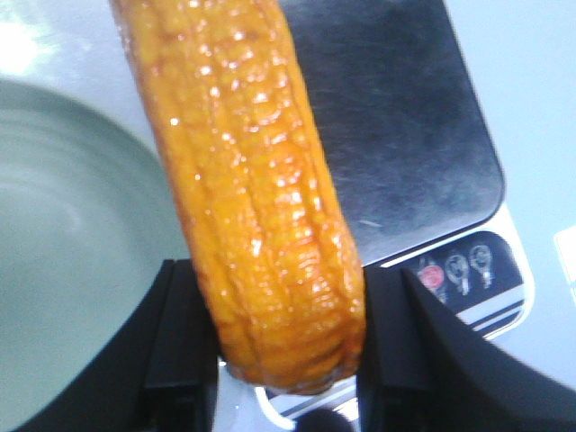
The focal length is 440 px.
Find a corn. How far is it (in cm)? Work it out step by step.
Position in the image: (276, 261)
Edge pixels: (176, 208), (325, 161)
Apparent size = √((325 − 176)² + (208 − 161)²) = 156 px
True size ≈ 3.3 cm
Distance from the camera = focal length × true size ÷ apparent size = 440 × 3.3 ÷ 156 = 9.3 cm
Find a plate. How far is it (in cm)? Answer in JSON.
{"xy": [88, 222], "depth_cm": 19.5}
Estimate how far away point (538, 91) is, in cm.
27.5
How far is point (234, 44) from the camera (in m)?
0.09
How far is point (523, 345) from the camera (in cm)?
24.8
